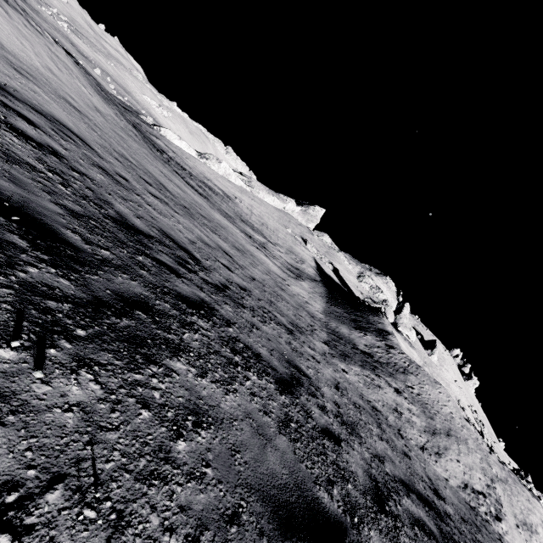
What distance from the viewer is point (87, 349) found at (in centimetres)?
197

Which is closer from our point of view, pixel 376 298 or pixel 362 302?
pixel 362 302

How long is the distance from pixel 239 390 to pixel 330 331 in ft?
41.8

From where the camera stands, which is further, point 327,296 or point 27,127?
point 327,296

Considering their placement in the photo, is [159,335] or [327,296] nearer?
[159,335]

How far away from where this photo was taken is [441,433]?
13.5 meters

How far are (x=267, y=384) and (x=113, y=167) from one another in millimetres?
7069

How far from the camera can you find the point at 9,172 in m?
3.35

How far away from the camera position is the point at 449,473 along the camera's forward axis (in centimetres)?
1102

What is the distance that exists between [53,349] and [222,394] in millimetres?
1728

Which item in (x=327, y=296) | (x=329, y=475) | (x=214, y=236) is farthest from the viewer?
(x=327, y=296)

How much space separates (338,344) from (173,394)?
1245 cm

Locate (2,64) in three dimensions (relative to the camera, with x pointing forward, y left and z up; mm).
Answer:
(6648, 6576, 5059)

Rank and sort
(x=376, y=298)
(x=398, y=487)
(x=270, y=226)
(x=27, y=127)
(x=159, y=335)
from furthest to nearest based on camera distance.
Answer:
(x=376, y=298)
(x=270, y=226)
(x=398, y=487)
(x=27, y=127)
(x=159, y=335)

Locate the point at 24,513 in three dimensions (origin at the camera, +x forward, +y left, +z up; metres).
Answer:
(1.08, 0.98, -0.96)

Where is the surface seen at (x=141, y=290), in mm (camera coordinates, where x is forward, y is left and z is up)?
(3387, 1625, -238)

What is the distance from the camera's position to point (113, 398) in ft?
5.95

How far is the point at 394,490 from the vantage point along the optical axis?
512 cm

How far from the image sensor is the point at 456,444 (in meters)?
13.7

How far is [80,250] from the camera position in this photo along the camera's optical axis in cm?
307

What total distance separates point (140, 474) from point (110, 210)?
15.6 ft

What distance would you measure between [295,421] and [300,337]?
572 cm

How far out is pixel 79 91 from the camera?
10992 mm
